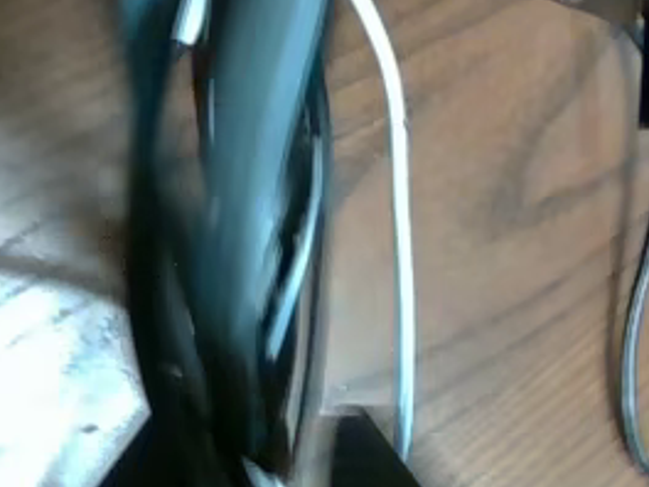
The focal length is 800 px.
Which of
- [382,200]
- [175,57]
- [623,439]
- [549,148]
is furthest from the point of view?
[623,439]

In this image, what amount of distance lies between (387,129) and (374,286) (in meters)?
0.045

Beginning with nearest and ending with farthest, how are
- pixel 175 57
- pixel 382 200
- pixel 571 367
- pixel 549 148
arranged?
1. pixel 175 57
2. pixel 382 200
3. pixel 549 148
4. pixel 571 367

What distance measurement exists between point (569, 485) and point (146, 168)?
189 mm

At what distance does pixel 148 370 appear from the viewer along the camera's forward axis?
20.3 cm

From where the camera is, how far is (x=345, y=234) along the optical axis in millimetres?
223

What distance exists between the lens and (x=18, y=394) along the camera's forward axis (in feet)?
0.617

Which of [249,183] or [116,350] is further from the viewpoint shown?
[116,350]

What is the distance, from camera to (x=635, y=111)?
26.6 cm

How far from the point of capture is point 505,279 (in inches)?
10.03

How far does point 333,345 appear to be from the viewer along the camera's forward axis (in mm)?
228

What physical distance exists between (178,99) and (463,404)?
13.3 cm

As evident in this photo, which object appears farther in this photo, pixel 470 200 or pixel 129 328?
pixel 470 200

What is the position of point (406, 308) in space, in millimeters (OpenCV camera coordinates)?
(23, 18, 239)

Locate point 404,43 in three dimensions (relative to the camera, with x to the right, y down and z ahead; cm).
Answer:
(2.2, -5.5, 21.8)

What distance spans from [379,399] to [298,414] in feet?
0.088

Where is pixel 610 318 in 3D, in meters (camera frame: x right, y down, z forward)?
(0.096, 0.025, 0.281)

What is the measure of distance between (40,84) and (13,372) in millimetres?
68

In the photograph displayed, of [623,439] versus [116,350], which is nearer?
[116,350]

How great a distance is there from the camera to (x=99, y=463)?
0.663 feet

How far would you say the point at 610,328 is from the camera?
28.3cm

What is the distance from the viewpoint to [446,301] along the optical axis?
0.245 m

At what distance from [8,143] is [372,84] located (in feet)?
0.317
